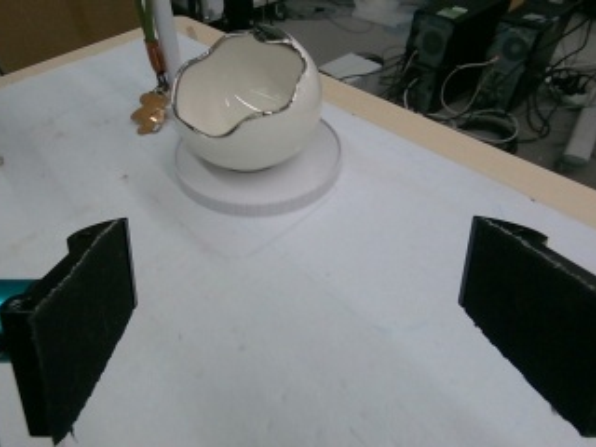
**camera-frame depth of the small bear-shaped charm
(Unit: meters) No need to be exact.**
The camera is separated from the small bear-shaped charm by 0.46 m.

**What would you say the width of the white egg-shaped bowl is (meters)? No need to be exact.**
The white egg-shaped bowl is roughly 0.13 m across.

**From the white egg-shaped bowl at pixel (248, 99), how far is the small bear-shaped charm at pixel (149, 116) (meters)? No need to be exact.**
Between the white egg-shaped bowl at pixel (248, 99) and the small bear-shaped charm at pixel (149, 116), the distance is 0.13 m.

